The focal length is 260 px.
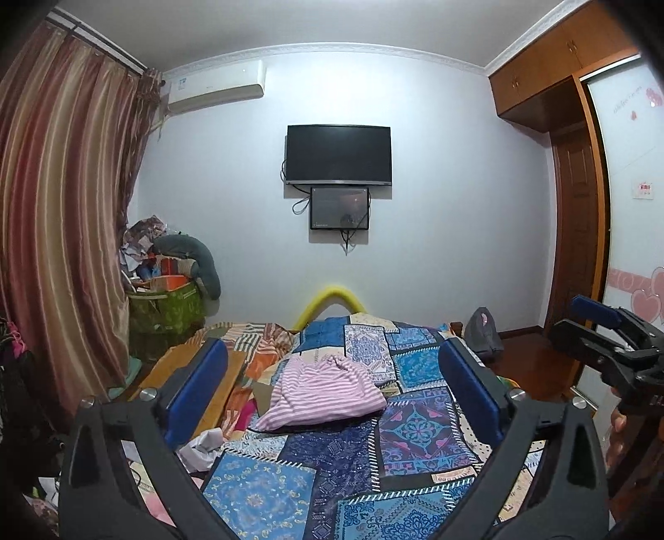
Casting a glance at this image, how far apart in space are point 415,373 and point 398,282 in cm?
111.5

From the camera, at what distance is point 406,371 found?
0.78m

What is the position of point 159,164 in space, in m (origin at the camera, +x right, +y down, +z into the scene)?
(-1.442, -0.863, 1.633)

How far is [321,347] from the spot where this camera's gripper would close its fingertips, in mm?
835

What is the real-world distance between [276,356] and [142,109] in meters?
2.15

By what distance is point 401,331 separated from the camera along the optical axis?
40.39 inches

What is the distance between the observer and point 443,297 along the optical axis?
185.7 centimetres

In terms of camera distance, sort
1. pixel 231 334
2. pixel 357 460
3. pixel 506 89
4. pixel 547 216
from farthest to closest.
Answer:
pixel 547 216, pixel 506 89, pixel 231 334, pixel 357 460

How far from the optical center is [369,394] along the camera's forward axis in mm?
556

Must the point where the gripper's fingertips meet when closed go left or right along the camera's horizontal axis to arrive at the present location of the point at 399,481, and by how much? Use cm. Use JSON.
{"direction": "right", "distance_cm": 11.9}

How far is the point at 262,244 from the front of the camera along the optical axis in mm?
1758

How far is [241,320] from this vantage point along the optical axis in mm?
1838

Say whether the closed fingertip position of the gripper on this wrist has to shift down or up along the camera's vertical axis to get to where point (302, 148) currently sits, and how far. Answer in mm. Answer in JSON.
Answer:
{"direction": "up", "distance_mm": 848}

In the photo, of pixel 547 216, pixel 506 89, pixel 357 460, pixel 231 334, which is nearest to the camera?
pixel 357 460

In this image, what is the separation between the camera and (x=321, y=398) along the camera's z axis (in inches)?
21.47

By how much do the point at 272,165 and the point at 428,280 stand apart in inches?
55.95

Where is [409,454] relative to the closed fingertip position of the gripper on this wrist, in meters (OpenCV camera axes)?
(0.153, 0.334, 0.260)

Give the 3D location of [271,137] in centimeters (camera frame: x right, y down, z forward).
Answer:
(-44.4, -94.9, 163.8)

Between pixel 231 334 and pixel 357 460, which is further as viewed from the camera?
pixel 231 334

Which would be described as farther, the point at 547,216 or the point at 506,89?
the point at 547,216

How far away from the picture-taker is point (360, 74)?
1553 millimetres

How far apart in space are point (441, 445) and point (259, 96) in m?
2.21

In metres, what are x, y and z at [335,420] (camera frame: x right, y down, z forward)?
(0.008, 0.357, 0.525)

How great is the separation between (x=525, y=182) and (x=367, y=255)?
162.6 centimetres

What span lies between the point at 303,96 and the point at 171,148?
1142mm

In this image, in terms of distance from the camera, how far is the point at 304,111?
63.23 inches

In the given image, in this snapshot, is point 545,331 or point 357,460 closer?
point 357,460
